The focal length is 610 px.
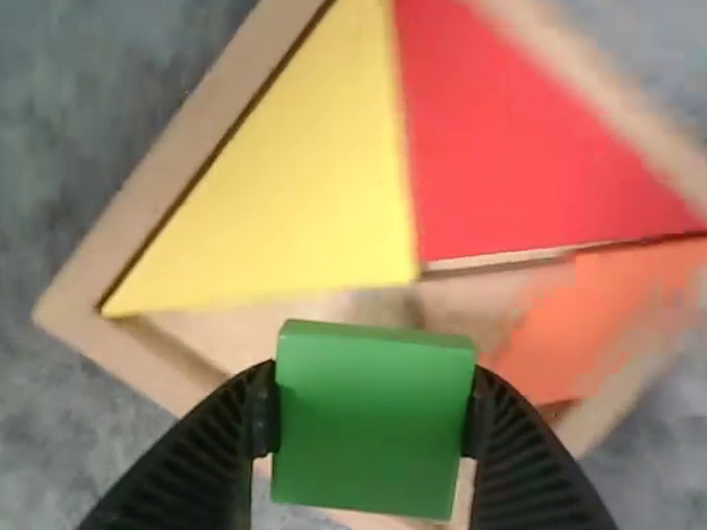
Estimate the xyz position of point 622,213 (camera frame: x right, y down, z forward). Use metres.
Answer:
(0.066, -0.012, 0.151)

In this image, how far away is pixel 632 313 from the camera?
0.156 metres

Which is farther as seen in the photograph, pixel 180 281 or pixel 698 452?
pixel 698 452

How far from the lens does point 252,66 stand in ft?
0.453

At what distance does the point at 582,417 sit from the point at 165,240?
115mm

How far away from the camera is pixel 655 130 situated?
148mm

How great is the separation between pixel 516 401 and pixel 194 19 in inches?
4.57

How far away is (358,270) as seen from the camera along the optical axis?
0.148 meters

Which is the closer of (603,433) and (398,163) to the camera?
(398,163)

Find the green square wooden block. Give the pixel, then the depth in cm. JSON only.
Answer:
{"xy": [363, 436], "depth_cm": 11.8}

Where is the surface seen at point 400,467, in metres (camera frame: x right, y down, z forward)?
(0.009, 0.040, 0.120)

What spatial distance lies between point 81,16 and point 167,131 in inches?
1.58

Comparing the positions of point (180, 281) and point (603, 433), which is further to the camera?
point (603, 433)

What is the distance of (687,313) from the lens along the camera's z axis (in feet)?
0.519

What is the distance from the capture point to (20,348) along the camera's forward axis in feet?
0.497

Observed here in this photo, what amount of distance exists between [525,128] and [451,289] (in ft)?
0.137

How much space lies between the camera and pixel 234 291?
148 mm

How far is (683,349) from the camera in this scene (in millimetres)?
166
